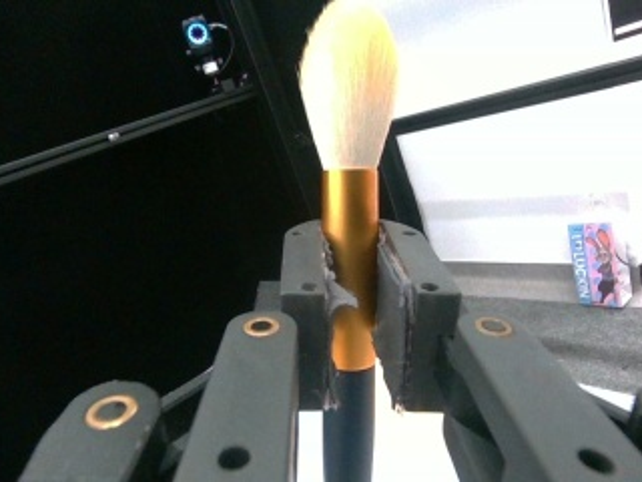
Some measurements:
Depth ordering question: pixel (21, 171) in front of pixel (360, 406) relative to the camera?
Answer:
No
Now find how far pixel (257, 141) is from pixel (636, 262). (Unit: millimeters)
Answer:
Approx. 1305 mm
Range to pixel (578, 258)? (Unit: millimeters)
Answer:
Approx. 1448 mm
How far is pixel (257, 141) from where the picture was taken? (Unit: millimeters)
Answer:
Approx. 1476 mm
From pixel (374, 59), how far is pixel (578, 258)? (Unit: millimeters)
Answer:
Approx. 1599 mm
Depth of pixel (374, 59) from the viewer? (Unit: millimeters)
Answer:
Approx. 89 mm
